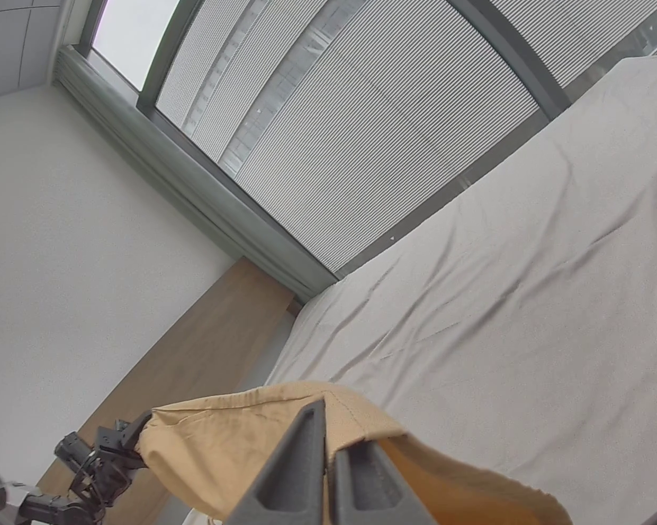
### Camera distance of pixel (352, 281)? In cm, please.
131 cm

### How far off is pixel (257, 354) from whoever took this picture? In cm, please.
127 cm

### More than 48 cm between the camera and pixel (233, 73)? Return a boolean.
true

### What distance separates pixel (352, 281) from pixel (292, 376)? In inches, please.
21 in

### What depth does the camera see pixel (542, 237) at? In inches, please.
19 in

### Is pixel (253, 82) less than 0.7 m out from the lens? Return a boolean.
false

